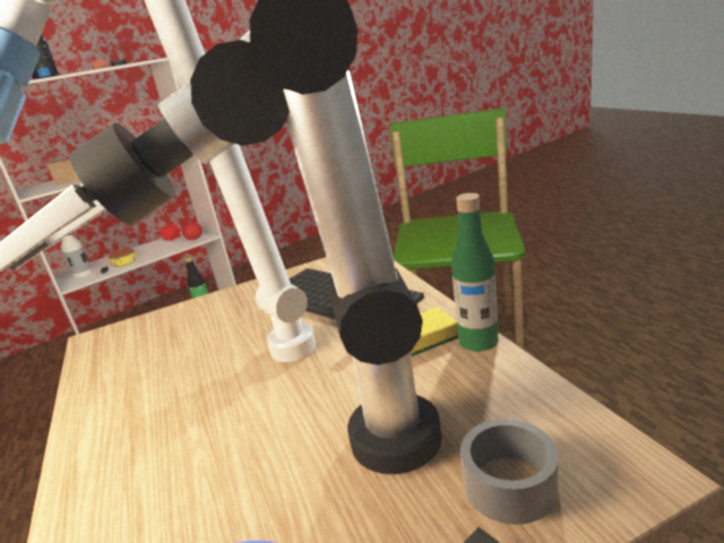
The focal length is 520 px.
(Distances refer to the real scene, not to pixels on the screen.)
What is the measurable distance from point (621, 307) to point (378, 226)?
76.69 inches

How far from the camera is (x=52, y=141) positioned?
8.139 feet

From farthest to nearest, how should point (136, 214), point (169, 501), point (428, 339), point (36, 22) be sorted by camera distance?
point (428, 339) → point (169, 501) → point (36, 22) → point (136, 214)

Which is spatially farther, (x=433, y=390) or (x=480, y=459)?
(x=433, y=390)

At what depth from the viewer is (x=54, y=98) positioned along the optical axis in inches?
96.20

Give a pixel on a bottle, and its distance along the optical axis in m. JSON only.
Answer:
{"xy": [474, 279], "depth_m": 0.725}

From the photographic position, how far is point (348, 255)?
19.53 inches

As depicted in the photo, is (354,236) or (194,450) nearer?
(354,236)

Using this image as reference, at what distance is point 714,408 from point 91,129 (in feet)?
9.242

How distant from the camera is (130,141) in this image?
47.1 centimetres

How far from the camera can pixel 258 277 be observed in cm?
78.0

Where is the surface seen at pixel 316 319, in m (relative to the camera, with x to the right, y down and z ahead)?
(-0.083, 0.087, 0.941)

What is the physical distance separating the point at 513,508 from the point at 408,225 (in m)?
1.610

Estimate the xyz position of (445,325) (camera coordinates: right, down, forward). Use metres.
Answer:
(0.128, 0.082, 0.799)

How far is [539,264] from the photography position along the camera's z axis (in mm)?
2593

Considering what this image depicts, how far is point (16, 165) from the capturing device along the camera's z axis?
2419 mm

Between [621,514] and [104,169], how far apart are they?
0.568 meters

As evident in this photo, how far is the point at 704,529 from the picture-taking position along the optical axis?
122.6 centimetres
